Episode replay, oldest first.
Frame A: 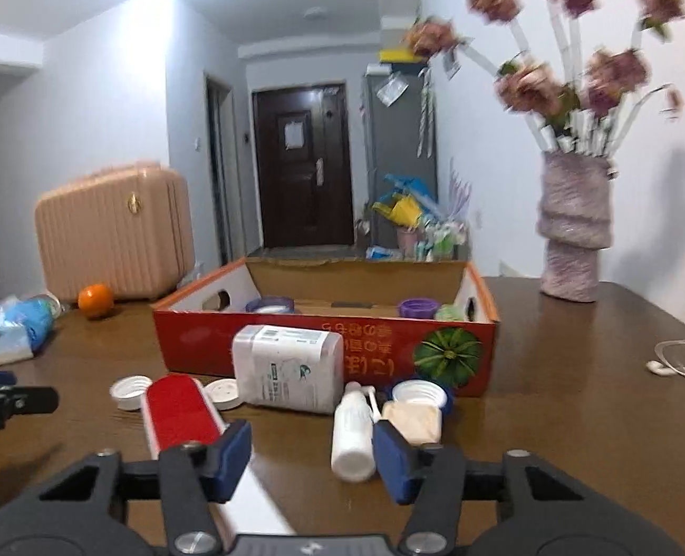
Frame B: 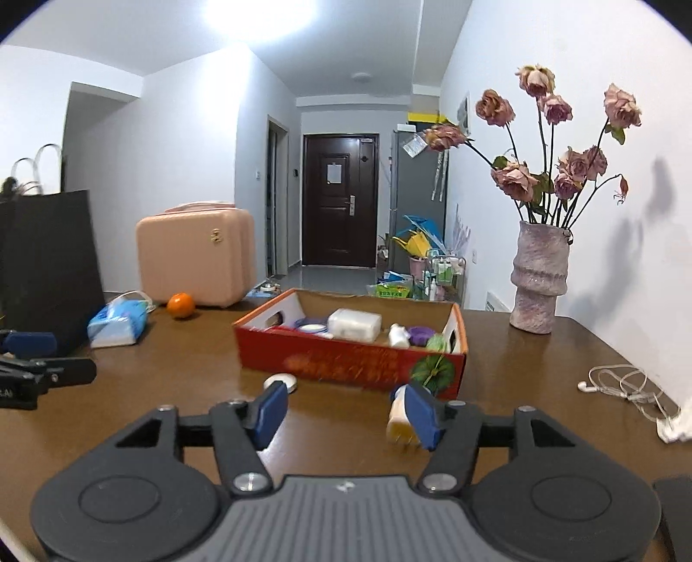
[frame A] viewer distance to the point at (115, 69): 246 cm
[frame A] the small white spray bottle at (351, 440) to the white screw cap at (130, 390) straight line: 22 cm
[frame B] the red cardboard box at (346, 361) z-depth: 42 cm
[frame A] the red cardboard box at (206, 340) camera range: 36 cm
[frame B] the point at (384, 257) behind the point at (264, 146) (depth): 97 cm
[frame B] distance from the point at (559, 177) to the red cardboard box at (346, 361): 50 cm
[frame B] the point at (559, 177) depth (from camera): 46 cm
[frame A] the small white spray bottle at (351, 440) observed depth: 24 cm
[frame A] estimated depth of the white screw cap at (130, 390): 32 cm
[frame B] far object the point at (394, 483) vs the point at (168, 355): The point at (168, 355)
